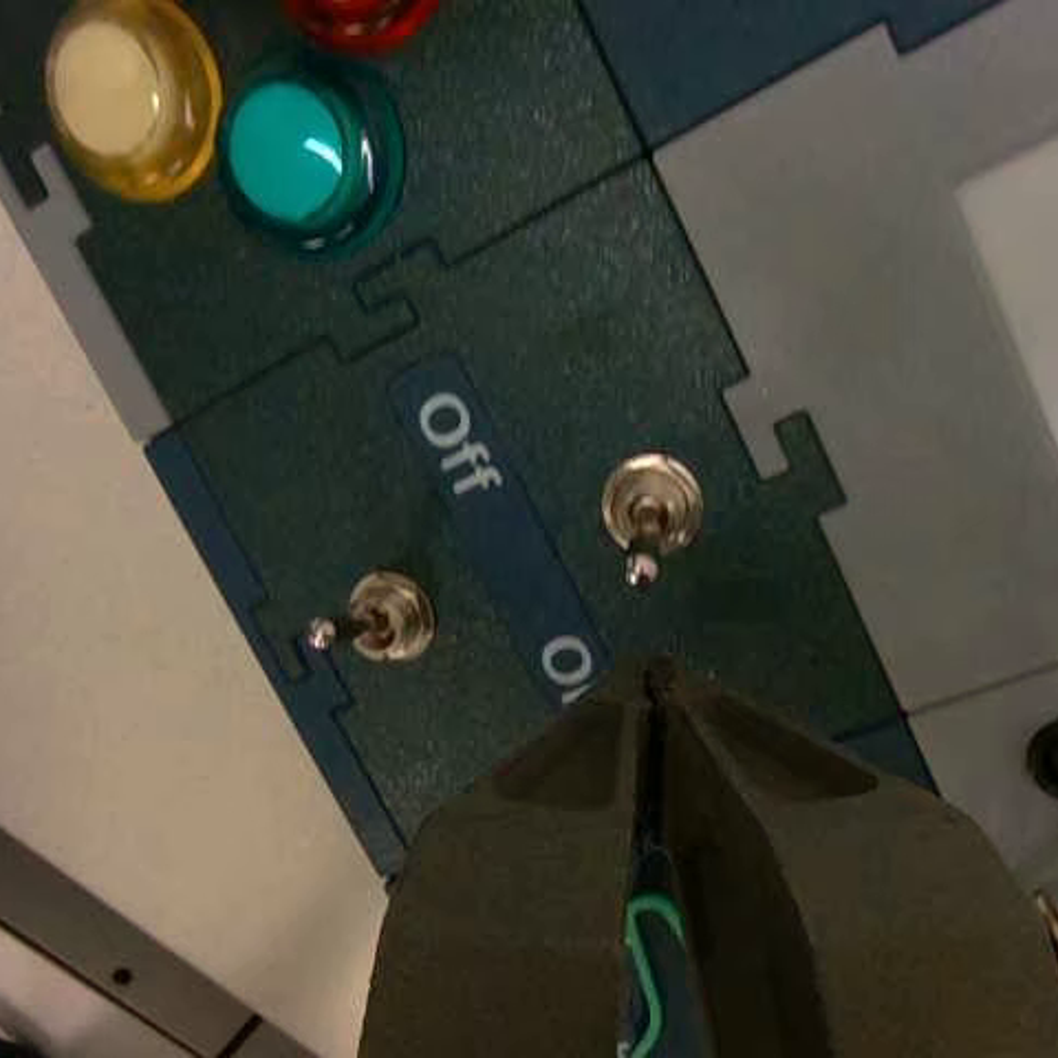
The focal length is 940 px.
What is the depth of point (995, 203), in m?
0.134
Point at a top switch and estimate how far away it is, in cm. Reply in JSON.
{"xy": [644, 510], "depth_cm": 15.6}
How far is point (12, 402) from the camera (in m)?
0.288
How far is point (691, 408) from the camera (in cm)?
15.1
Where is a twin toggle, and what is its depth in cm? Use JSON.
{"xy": [378, 622], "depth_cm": 16.8}
